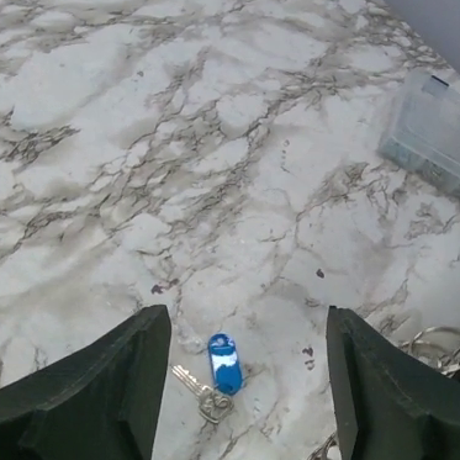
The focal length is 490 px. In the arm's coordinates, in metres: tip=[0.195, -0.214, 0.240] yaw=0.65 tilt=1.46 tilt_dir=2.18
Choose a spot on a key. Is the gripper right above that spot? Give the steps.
Key: pixel (213, 407)
Spot straight below the gripper: (149, 458)
Offset right in the image ≈ 0.042 m
Offset up in the image ≈ 0.039 m
Image right, in the arm's axes = (cos(yaw), sin(yaw)) = (cos(0.65), sin(0.65)) = (0.796, 0.605)
Image up, in the arm's axes = (-sin(yaw), cos(yaw)) = (-0.605, 0.796)
Move = offset right × image right + offset up × image up = 0.042 × (0.796, 0.605) + 0.039 × (-0.605, 0.796) = (0.010, 0.056) m
Target = tip + move = (0.195, -0.214) + (0.010, 0.056) = (0.205, -0.158) m
Distance to move = √(0.010² + 0.056²) = 0.057 m
Lined up (within 0.02 m)? 0.057 ≥ 0.02, so no
